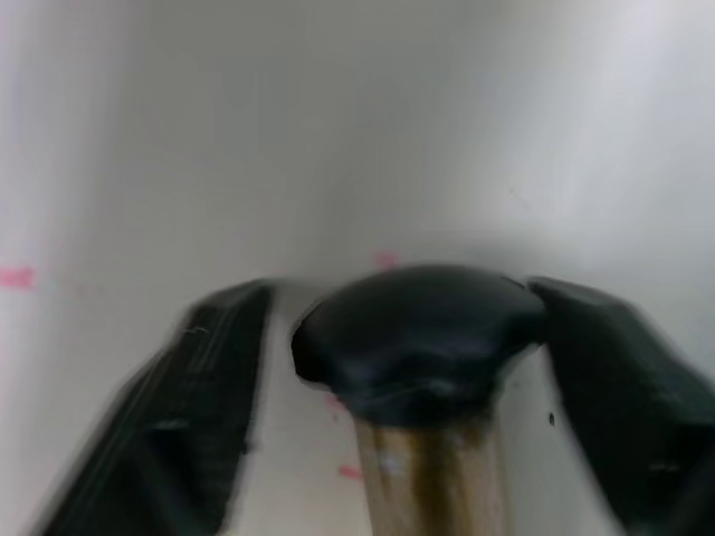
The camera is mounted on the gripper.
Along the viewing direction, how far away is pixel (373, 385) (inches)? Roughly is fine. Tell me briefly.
The depth of pixel (373, 385) is 3 in.
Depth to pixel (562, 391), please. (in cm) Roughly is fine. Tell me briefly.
From the viewpoint of this photo, pixel (562, 391) is 8 cm away.
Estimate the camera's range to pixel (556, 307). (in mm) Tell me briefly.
In this image, the depth of pixel (556, 307) is roughly 81 mm.
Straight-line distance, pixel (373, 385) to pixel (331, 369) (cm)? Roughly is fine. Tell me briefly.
The vector from pixel (373, 385) to pixel (331, 369) has a length of 1 cm.
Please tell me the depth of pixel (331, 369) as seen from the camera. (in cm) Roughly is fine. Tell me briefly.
Pixel (331, 369) lies at roughly 8 cm from the camera.
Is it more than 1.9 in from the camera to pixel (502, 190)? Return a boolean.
True
